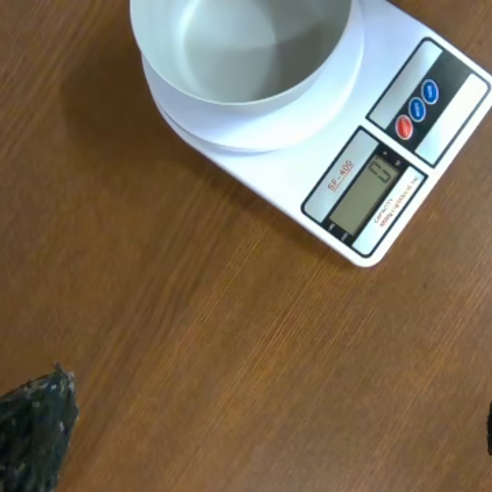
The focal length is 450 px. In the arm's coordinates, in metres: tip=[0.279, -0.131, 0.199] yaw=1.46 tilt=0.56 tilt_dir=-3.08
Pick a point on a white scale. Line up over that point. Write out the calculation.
White scale: at (368, 137)
Where the gripper would land: (320, 325)
Offset right in the image ≈ 0.033 m
Offset up in the image ≈ 0.122 m
Image right, in the arm's axes = (cos(yaw), sin(yaw)) = (cos(1.46), sin(1.46)) = (0.111, 0.994)
Image up, in the arm's axes = (-sin(yaw), cos(yaw)) = (-0.994, 0.111)
Move = offset right × image right + offset up × image up = 0.033 × (0.111, 0.994) + 0.122 × (-0.994, 0.111) = (-0.118, 0.046) m
Target = tip + move = (0.279, -0.131) + (-0.118, 0.046) = (0.161, -0.085) m
Length of the move = √((-0.118)² + 0.046²) = 0.127 m
Lined up to begin with (within 0.02 m)? 0.127 ≥ 0.02, so no
